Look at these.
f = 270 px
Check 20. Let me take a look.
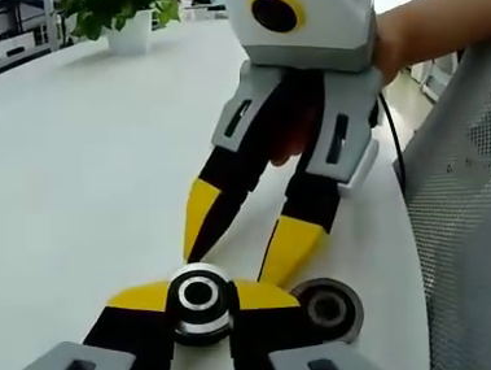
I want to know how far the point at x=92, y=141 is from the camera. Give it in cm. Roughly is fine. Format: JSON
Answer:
{"answer_cm": 27}
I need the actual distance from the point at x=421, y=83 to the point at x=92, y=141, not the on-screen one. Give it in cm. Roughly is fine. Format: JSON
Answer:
{"answer_cm": 425}
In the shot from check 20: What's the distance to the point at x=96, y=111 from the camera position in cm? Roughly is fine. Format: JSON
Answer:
{"answer_cm": 33}
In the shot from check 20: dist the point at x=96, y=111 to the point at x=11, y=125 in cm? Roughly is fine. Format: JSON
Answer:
{"answer_cm": 16}
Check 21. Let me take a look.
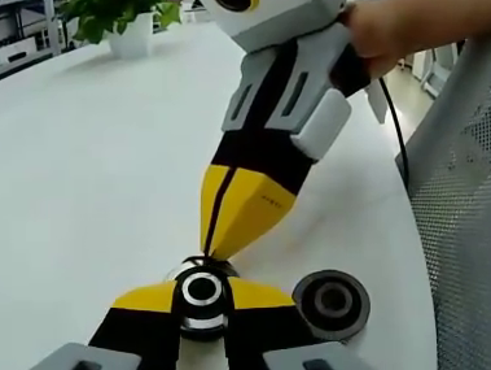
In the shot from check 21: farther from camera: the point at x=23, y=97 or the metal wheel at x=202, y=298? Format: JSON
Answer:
{"answer": "point at x=23, y=97"}
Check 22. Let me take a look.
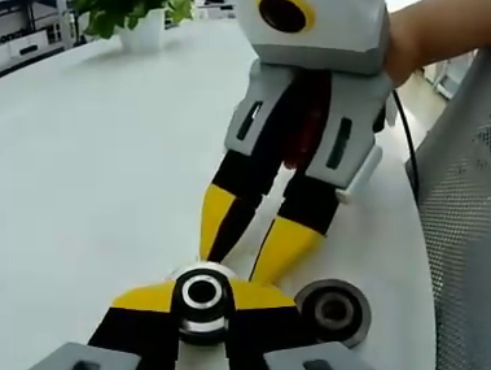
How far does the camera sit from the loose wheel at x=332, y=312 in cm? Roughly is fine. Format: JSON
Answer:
{"answer_cm": 12}
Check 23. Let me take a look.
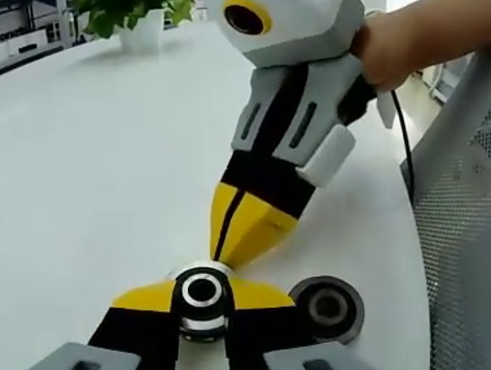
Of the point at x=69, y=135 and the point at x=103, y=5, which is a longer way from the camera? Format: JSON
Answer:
{"answer": "point at x=103, y=5"}
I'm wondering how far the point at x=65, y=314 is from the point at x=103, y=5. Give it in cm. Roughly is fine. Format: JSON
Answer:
{"answer_cm": 75}
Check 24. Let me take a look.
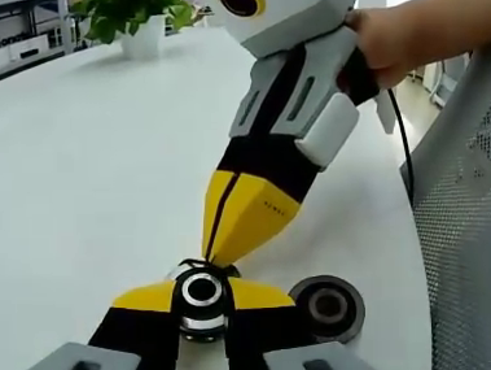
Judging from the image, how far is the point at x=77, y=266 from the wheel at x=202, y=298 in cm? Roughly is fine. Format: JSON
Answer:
{"answer_cm": 9}
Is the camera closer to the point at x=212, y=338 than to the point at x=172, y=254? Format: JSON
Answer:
{"answer": true}
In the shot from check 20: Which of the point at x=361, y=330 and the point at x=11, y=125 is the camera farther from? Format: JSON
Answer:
{"answer": "point at x=11, y=125"}
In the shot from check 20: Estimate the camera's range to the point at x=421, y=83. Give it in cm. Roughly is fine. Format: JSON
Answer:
{"answer_cm": 320}
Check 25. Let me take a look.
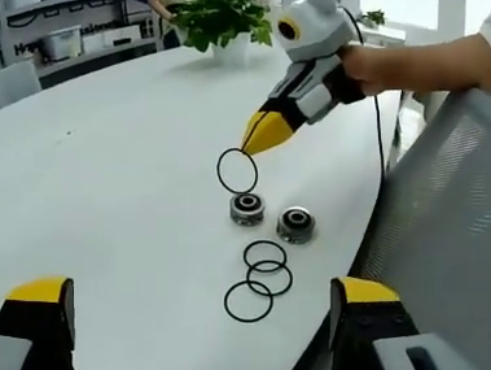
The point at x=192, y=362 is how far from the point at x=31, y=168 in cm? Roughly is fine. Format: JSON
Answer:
{"answer_cm": 45}
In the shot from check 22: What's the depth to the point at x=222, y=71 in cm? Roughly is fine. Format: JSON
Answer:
{"answer_cm": 48}
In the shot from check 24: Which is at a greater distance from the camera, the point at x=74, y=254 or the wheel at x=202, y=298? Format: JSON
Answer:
{"answer": "point at x=74, y=254"}
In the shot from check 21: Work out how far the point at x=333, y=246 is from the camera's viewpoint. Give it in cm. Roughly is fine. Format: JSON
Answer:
{"answer_cm": 17}
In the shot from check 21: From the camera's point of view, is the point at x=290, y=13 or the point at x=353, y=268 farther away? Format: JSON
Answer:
{"answer": "point at x=353, y=268"}
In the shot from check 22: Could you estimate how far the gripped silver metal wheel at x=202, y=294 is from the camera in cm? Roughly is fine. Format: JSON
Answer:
{"answer_cm": 12}
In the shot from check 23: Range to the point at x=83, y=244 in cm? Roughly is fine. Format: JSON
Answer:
{"answer_cm": 16}
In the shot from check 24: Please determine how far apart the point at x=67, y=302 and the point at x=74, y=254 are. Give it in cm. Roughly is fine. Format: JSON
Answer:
{"answer_cm": 4}
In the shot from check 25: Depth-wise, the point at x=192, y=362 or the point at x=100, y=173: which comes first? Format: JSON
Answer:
{"answer": "point at x=192, y=362"}
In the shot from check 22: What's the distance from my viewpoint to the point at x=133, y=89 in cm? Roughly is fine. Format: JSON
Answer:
{"answer_cm": 41}
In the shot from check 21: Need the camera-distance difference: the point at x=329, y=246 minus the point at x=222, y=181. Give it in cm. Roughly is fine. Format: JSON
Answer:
{"answer_cm": 3}
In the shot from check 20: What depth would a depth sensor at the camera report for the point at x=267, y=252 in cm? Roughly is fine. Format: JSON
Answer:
{"answer_cm": 13}
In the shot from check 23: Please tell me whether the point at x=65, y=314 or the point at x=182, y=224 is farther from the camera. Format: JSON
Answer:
{"answer": "point at x=182, y=224"}
